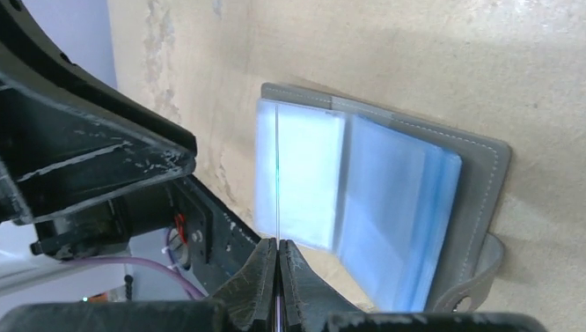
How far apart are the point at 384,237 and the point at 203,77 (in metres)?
0.239

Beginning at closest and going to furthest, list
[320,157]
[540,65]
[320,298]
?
[320,298] < [540,65] < [320,157]

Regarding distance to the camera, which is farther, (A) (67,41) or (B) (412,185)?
(A) (67,41)

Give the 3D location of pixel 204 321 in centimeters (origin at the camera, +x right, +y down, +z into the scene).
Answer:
(-0.8, 1.4, 3.2)

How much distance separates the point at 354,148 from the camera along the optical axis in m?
0.216

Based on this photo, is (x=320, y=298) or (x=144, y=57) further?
(x=144, y=57)

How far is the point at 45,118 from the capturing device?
17.1 cm

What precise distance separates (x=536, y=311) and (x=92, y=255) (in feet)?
1.281

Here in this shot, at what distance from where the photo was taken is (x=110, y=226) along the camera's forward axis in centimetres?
39.1

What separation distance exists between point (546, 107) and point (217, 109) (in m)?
0.266

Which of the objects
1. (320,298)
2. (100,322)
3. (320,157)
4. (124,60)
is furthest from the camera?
(124,60)

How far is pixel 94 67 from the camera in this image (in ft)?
2.036

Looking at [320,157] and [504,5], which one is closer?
[504,5]

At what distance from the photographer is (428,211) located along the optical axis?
0.569ft

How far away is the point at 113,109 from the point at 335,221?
142mm

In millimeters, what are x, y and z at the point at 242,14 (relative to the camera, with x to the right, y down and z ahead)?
(-38, -113, 289)

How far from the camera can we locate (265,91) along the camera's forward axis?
0.928ft

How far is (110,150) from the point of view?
0.603 ft

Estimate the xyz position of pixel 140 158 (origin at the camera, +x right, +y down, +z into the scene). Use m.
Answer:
(-0.077, -0.004, 0.190)

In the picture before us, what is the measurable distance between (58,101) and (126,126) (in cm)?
3.0

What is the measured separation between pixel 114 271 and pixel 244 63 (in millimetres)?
615

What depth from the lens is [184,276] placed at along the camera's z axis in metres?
0.518

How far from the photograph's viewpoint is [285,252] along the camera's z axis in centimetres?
12.1
